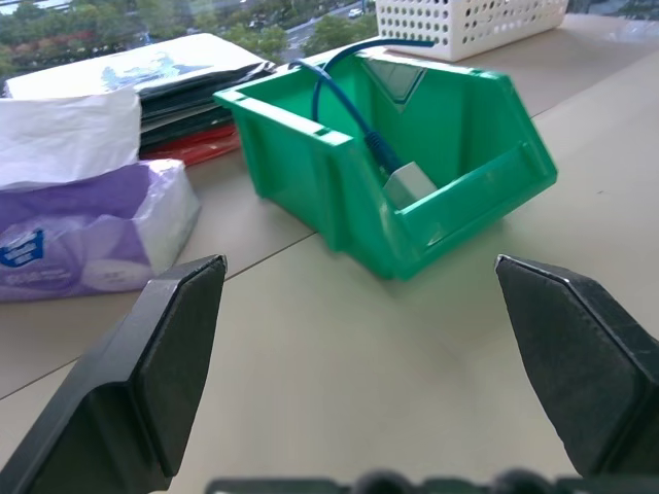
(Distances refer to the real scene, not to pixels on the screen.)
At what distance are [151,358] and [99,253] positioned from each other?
0.173 metres

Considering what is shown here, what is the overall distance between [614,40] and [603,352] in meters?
0.576

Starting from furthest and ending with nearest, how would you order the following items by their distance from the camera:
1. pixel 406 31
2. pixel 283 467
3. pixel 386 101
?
pixel 406 31
pixel 386 101
pixel 283 467

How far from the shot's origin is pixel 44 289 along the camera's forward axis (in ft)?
0.697

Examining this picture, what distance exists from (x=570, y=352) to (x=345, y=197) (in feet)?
0.469

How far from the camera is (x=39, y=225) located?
0.207 metres

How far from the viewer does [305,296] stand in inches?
8.02

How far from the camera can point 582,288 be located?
0.075 meters

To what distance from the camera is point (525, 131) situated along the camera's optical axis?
0.217 metres

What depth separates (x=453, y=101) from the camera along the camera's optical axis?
0.243 m

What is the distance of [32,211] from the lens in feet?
0.701

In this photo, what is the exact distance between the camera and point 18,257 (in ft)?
0.676

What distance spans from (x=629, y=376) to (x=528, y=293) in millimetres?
30

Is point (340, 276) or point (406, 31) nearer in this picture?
point (340, 276)

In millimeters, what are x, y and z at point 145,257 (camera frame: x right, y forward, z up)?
(-96, 210, -5)

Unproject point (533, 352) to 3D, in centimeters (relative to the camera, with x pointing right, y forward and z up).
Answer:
(4.4, 8.6, -2.2)

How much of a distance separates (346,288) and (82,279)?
0.139 m

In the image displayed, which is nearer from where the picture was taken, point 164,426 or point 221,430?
point 164,426

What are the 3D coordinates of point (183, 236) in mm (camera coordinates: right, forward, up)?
(-92, 255, 8)

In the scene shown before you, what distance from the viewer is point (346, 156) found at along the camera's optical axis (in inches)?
7.16

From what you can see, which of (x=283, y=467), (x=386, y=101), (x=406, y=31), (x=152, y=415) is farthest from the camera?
(x=406, y=31)

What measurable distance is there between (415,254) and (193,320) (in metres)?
0.125

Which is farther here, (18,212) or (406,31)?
(406,31)
